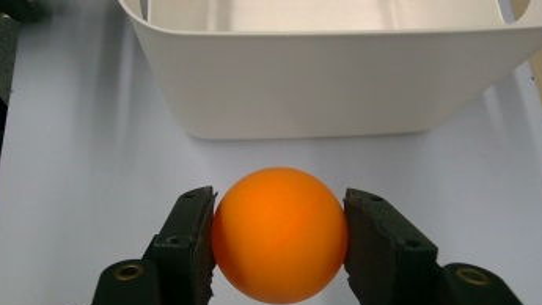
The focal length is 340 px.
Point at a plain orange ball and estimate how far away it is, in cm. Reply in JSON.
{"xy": [278, 220], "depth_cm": 7.2}
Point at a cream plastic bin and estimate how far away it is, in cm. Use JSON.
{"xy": [274, 68], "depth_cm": 19.2}
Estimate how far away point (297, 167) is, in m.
0.303
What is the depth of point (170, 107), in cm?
25.5
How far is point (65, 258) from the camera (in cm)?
27.6
